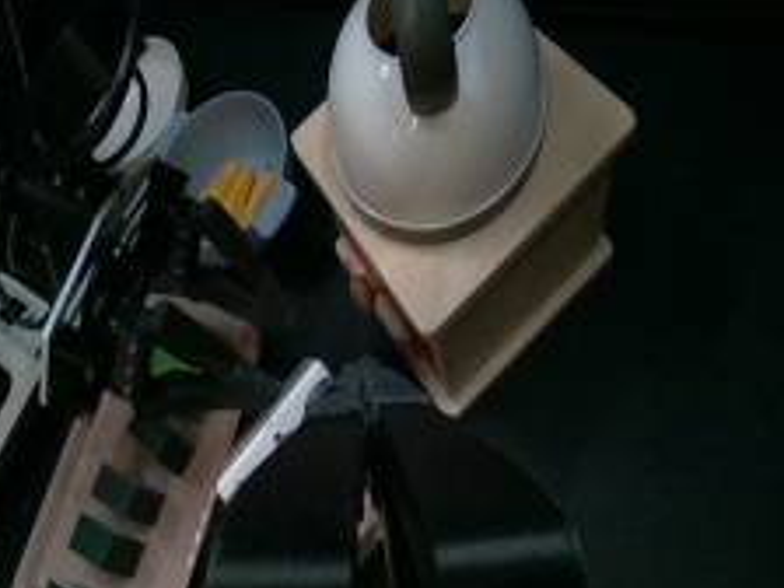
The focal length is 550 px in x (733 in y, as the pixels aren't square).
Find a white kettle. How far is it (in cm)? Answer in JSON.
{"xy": [435, 96], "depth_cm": 24.4}
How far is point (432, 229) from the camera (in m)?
0.289
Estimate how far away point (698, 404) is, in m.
0.335
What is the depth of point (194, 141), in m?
0.489
